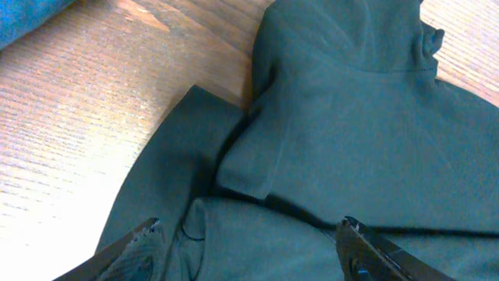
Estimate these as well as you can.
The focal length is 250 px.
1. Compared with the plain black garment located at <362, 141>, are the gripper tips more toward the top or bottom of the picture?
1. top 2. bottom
2
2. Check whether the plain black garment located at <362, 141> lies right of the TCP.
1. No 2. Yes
2
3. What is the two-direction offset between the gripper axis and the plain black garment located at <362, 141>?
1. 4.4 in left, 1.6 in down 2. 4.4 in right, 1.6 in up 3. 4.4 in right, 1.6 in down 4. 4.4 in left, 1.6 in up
3
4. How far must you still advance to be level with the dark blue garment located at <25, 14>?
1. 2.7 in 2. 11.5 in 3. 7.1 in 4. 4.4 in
1
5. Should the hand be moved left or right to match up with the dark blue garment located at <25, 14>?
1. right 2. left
2
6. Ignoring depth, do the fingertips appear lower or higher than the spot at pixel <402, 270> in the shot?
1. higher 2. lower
1
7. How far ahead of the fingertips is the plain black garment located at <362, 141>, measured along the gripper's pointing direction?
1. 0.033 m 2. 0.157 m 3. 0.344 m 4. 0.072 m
2
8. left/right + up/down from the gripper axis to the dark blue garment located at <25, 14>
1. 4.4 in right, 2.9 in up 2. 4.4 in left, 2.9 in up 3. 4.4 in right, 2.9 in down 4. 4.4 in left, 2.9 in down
2
